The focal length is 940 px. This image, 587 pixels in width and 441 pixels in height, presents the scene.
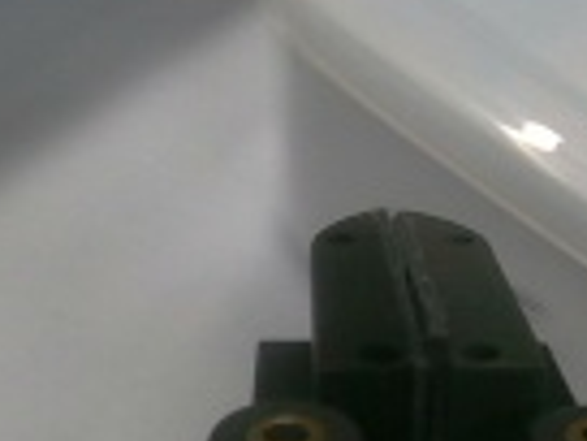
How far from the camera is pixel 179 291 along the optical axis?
165mm

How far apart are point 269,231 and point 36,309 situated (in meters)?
0.04

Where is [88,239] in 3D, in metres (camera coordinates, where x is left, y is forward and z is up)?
(0.037, 0.171, -0.004)

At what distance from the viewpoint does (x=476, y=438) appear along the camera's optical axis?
84mm

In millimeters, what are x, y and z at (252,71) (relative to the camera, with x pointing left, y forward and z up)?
(8, 198, 30)

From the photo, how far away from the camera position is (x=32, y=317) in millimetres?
161

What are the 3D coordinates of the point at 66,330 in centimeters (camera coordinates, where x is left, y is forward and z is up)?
(3.8, 15.9, -1.9)

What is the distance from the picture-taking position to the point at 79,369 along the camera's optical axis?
0.15m

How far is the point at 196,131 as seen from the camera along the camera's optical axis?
0.19 metres

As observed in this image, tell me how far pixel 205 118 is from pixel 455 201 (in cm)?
5.2

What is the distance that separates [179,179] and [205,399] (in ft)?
0.15

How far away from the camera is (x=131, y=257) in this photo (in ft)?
0.56

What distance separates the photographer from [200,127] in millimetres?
189

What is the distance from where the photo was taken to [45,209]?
175 millimetres

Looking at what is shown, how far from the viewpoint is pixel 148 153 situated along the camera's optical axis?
18.4 cm
